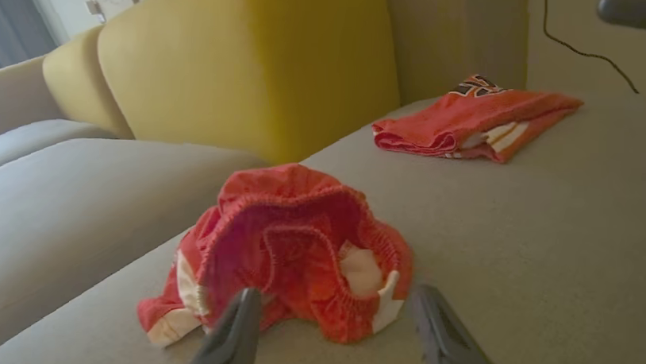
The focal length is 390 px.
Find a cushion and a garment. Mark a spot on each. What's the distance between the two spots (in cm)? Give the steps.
Cushion: at (51, 131), depth ≈ 164.9 cm
Garment: at (291, 241), depth ≈ 25.2 cm
Offset in the image plane ≈ 127.9 cm
Depth offset = 164.9 - 25.2 = 139.7 cm
Distance = √(offset in the image plane² + depth offset²) = √(127.9² + 139.7²) = 189.4 cm
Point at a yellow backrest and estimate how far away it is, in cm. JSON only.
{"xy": [249, 60], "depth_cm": 73.0}
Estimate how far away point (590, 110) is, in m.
0.475
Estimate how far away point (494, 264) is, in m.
0.285
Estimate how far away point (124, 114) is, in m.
1.472
